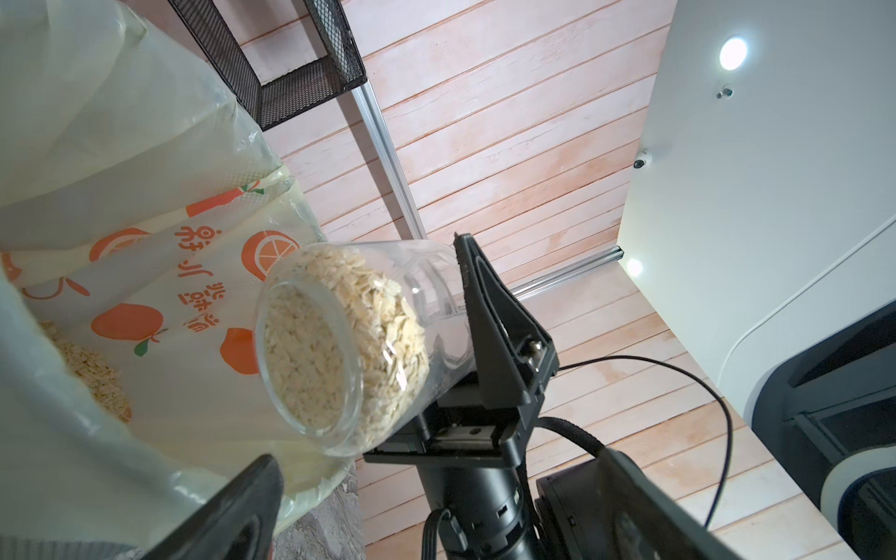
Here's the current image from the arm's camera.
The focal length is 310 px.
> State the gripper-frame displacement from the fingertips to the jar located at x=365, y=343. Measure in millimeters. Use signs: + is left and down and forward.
25, -24, 25
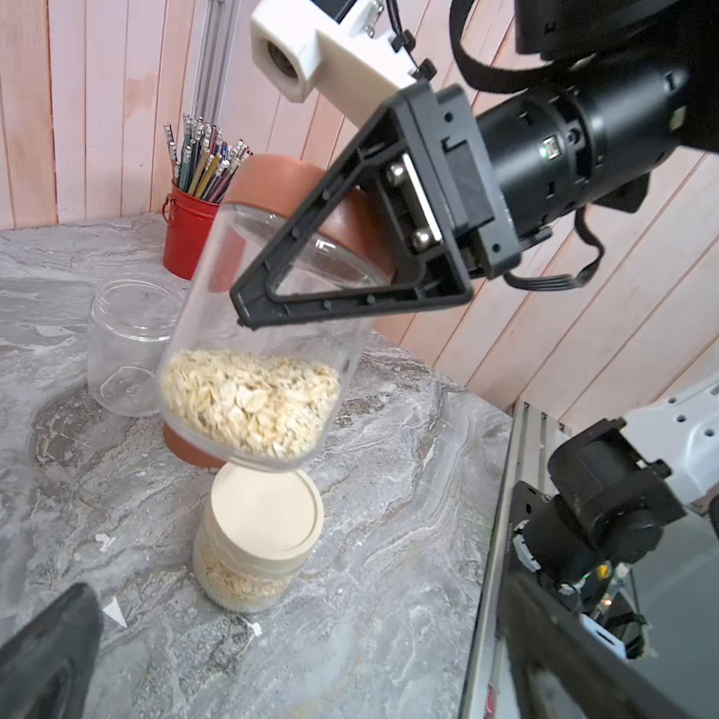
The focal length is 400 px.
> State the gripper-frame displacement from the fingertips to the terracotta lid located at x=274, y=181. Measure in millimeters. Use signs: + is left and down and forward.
10, -78, 102
